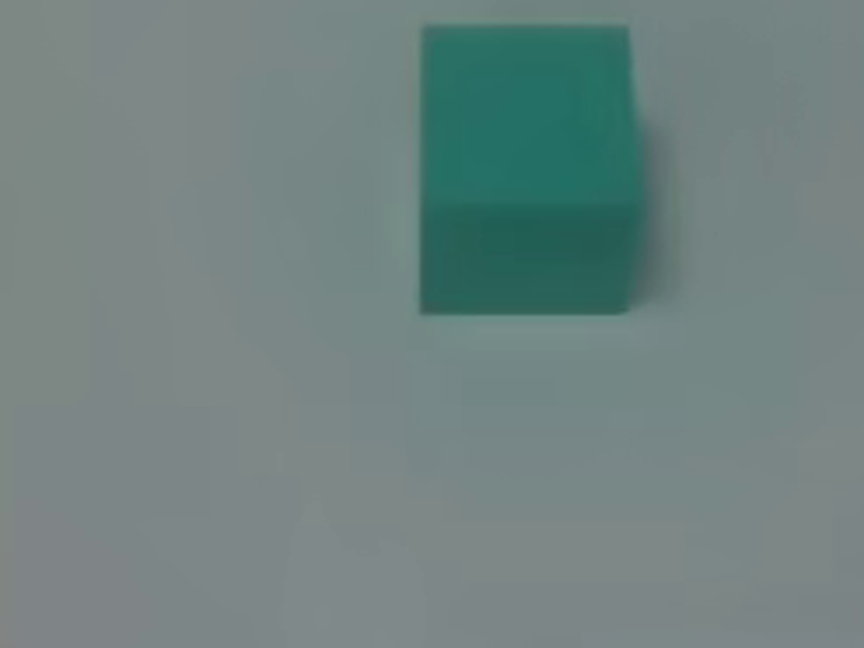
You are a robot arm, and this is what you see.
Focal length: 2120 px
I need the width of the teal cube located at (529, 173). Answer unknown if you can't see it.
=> 41 mm
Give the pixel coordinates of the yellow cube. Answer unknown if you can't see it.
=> unknown
